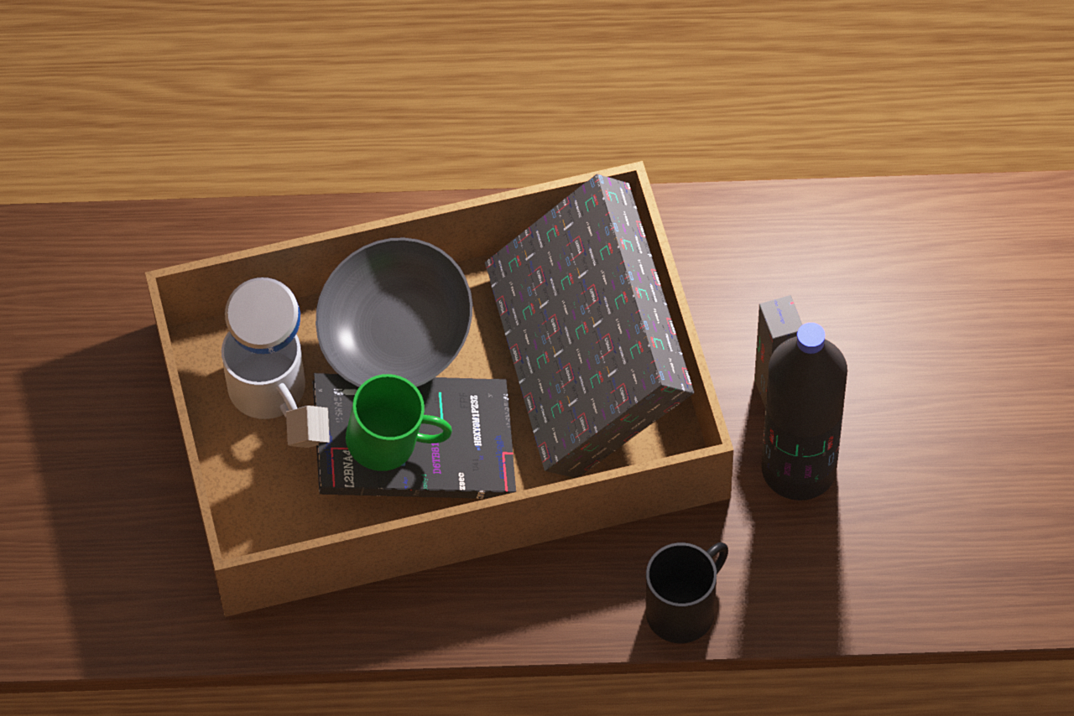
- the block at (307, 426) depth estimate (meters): 4.34
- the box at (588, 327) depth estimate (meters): 4.38
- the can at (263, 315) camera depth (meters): 4.40
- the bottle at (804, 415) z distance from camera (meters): 4.23
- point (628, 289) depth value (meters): 4.34
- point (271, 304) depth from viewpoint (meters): 4.40
